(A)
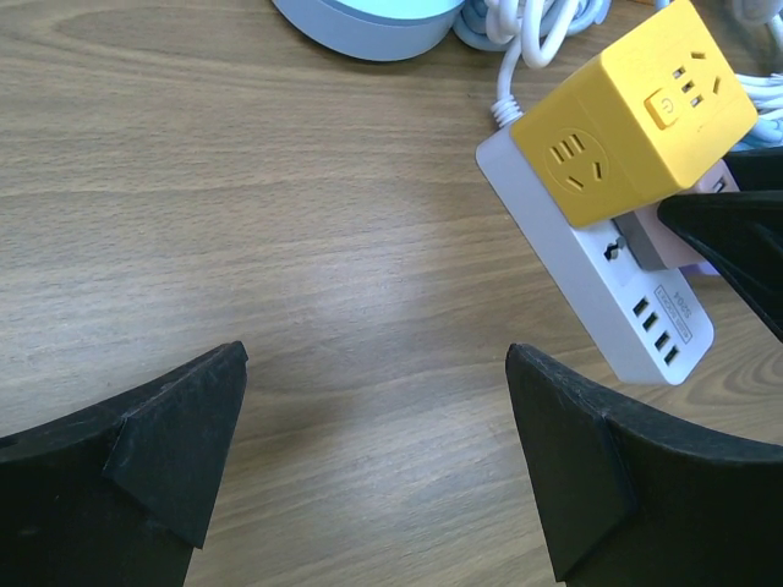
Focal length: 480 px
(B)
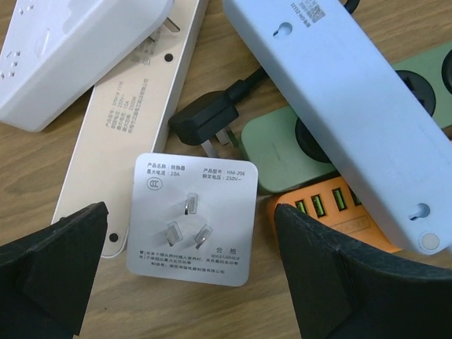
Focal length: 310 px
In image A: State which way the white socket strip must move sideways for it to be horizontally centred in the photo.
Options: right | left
left
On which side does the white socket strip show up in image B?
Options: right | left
left
